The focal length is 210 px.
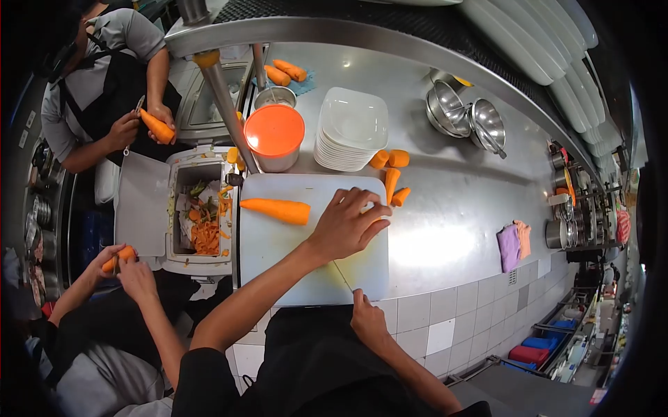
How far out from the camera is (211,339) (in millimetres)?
247

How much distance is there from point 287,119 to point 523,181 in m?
1.167

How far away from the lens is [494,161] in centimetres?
73.7

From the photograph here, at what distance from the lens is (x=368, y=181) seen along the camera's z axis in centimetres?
60.1

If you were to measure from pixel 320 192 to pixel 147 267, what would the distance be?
504 mm

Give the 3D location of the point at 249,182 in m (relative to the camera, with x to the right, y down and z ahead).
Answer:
(-0.206, -0.089, 0.536)

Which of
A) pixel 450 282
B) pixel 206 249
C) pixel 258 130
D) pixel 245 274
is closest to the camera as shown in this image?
pixel 258 130

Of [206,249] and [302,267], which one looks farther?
[206,249]

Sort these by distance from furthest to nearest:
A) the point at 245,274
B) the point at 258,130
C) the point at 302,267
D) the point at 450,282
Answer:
the point at 450,282 → the point at 245,274 → the point at 258,130 → the point at 302,267

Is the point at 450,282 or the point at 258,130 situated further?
the point at 450,282

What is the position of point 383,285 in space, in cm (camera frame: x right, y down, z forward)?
(16.0, 19.6, 57.3)

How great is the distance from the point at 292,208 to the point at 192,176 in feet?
2.977

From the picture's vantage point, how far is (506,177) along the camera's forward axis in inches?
29.29

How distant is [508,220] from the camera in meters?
0.714

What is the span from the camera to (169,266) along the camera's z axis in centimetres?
63.7

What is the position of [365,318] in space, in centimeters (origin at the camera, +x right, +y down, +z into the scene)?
(7.9, 21.4, 40.5)

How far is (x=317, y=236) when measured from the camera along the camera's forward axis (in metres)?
0.351

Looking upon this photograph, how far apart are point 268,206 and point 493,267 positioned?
86.8 cm

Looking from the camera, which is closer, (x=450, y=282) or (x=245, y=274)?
(x=245, y=274)

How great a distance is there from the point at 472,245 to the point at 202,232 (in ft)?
3.558

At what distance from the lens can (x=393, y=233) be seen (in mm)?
613

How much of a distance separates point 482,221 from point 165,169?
4.142 ft

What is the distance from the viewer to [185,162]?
0.697m
